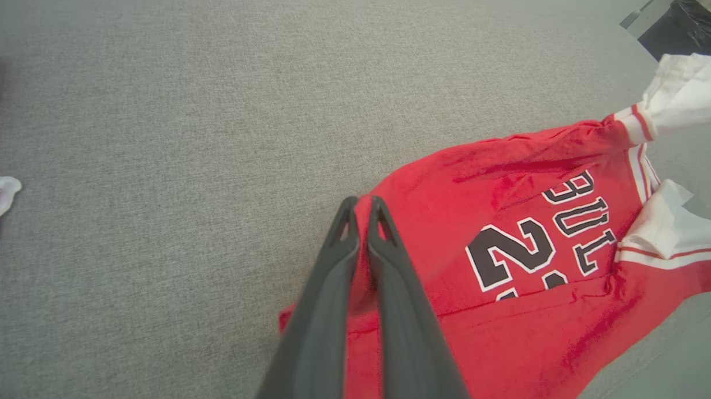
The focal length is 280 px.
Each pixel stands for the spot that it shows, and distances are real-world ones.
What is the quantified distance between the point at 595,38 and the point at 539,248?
42.7cm

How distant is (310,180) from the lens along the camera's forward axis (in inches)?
8.14

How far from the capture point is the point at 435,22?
32.9cm

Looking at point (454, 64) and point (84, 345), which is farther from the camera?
point (454, 64)

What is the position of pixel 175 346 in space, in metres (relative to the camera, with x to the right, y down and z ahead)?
(-0.101, 0.083, 0.156)

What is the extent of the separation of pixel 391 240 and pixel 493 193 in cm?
17.0

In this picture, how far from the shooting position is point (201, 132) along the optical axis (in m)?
0.202

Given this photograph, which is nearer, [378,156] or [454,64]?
[378,156]

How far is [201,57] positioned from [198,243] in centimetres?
16.0

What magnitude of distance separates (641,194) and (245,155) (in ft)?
1.292

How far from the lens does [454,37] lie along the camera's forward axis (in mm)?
321

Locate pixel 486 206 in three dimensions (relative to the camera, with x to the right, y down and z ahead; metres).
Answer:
(0.101, 0.005, 0.218)

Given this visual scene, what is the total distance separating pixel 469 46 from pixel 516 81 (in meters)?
0.066

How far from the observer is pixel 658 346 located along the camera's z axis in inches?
9.99

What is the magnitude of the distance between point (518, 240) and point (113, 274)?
0.282 meters

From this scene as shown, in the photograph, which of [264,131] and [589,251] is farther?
[589,251]

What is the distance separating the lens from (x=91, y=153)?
0.592 ft

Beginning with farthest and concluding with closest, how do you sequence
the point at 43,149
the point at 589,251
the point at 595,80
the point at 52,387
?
the point at 595,80 → the point at 589,251 → the point at 43,149 → the point at 52,387

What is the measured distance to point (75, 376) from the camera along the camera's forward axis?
141 mm

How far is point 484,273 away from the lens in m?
0.213

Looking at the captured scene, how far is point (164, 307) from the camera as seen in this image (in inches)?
6.33

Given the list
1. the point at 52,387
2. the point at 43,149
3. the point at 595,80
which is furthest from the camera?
the point at 595,80

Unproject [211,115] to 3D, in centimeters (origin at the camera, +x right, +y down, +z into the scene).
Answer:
(-10.9, -6.5, 20.9)
